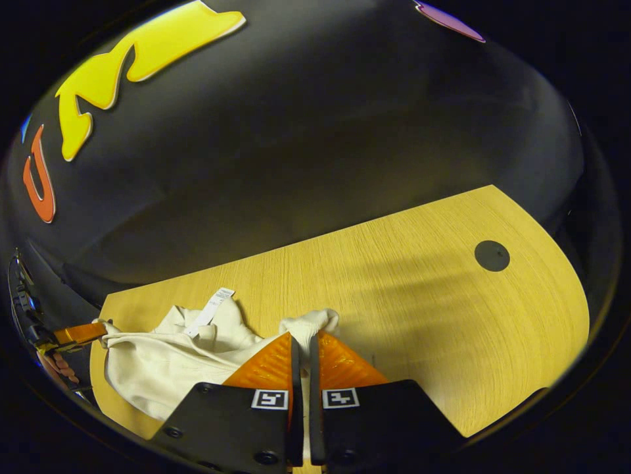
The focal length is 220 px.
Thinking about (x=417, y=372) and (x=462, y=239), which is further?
(x=462, y=239)

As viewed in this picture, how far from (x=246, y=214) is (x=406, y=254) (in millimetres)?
231

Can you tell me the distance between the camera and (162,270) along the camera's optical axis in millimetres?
361

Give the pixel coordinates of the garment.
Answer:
(158, 362)

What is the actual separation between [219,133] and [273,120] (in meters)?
0.061

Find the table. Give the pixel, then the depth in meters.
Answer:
(420, 303), 0.206 meters

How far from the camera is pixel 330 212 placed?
0.311 meters

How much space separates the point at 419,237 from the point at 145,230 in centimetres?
43.6

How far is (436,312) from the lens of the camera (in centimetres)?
19.0

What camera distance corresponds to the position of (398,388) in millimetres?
59

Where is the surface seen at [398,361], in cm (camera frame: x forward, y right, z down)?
(16.5, 8.6, 14.0)

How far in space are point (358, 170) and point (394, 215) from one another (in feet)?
0.378

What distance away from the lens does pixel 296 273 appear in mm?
296

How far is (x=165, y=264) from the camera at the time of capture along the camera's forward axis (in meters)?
0.346

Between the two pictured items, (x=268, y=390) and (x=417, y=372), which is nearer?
(x=268, y=390)

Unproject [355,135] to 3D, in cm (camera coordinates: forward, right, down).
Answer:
(21.8, 4.8, -13.4)

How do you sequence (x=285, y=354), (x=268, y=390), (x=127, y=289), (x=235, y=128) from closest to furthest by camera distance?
(x=268, y=390) < (x=285, y=354) < (x=235, y=128) < (x=127, y=289)

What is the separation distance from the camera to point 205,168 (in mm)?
218

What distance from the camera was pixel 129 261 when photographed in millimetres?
324

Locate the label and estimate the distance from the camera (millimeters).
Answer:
(207, 309), 280 millimeters
